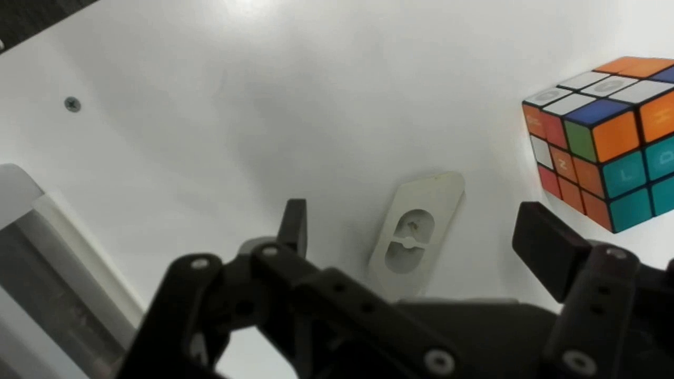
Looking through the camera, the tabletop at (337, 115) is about 8.1 inches away.
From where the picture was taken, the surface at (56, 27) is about 7.2 inches away.
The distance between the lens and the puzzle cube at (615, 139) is 6.3 inches.
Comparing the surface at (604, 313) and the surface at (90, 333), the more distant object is the surface at (90, 333).
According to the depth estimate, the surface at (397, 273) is 9.2 inches from the camera.
